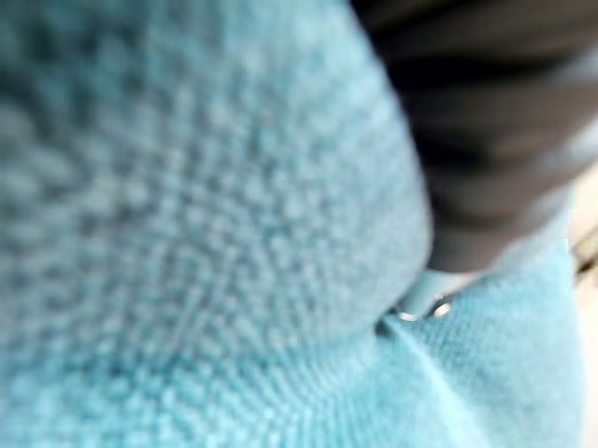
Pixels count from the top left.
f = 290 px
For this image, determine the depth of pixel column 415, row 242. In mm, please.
Roughly 88 mm.
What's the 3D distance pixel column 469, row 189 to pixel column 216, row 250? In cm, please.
~6.2 cm
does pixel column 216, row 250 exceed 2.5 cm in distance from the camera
Yes
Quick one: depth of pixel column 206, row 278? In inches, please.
Maybe 2.4 in.
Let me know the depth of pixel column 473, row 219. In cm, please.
7.8 cm.
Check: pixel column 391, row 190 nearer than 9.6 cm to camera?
Yes
